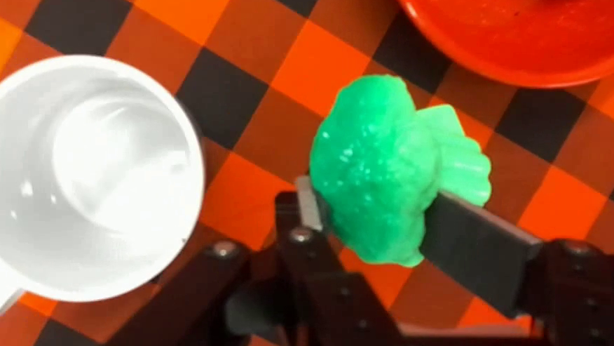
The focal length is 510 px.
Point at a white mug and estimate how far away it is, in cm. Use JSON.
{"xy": [79, 182], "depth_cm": 27.2}
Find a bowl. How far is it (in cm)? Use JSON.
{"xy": [516, 45], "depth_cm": 27.9}
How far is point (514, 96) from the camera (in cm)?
30.0
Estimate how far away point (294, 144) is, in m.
0.29
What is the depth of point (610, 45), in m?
0.25
